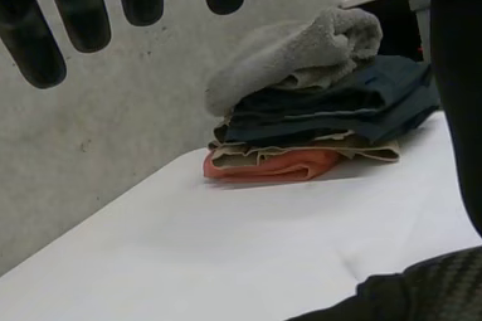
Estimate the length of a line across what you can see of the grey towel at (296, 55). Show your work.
Physical size ≈ 22.9 cm
Edges: (209, 81), (381, 32)
Apparent size = √((381 - 209)² + (81 - 32)²) = 179 px
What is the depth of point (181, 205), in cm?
71.3
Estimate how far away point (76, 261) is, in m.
0.650
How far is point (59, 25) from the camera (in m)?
0.790
